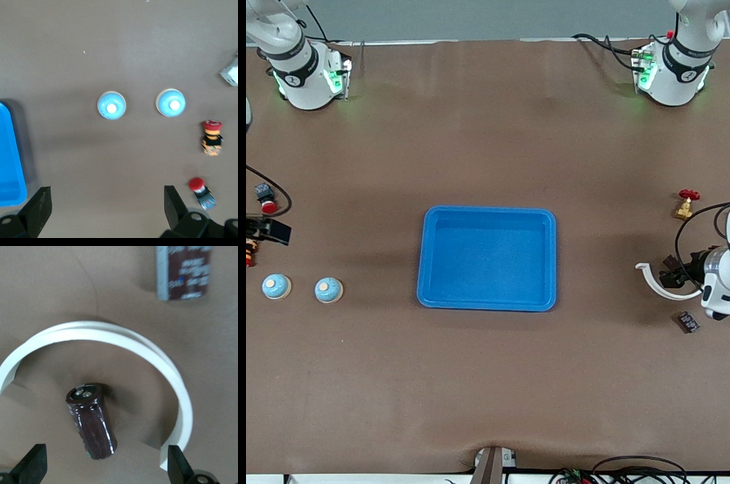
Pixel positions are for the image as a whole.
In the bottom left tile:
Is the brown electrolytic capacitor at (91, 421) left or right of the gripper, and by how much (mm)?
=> 12 mm to the left
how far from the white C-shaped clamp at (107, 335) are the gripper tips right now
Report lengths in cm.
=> 9.5 cm
